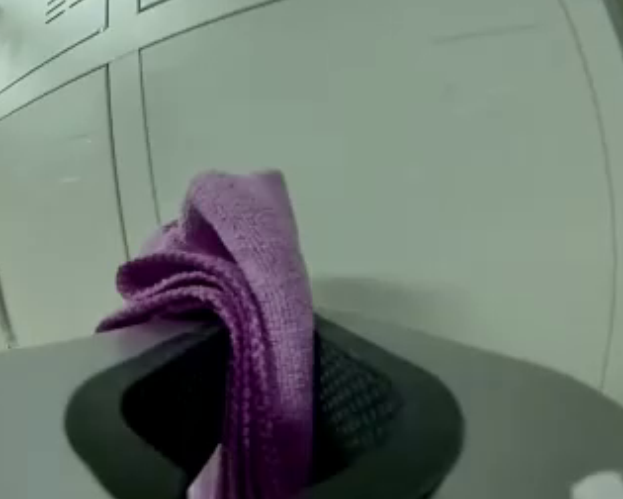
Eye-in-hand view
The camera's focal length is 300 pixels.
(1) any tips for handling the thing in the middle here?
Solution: keep a steady grip on the folds and lift it slowly so it doesn't slip or snag.
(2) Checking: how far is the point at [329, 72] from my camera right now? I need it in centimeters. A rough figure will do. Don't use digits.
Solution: Thirteen centimetres
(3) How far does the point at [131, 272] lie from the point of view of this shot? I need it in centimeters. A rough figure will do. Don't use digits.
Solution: Ten centimetres
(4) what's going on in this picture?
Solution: a folded purple cloth is draped over a dark gripper, with pale panels behind it.
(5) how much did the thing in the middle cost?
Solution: can't tell from a photo
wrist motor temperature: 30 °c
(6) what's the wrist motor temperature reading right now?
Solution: the wrist motor is reading 30 °c.
